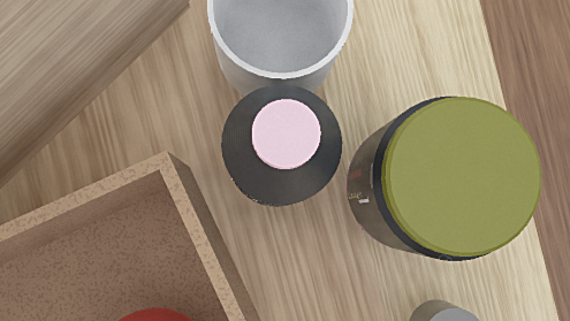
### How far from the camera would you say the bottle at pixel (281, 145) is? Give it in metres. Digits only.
0.308

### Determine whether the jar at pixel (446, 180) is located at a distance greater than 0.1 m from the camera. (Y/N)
Y

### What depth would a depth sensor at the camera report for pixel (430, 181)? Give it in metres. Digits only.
0.336

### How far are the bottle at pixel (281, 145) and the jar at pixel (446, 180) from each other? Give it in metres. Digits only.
0.085

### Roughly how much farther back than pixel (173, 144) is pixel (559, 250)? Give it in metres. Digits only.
0.900

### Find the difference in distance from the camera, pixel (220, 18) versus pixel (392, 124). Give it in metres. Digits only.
0.076

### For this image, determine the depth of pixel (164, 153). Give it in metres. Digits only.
0.339

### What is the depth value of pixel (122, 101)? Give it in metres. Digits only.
0.460

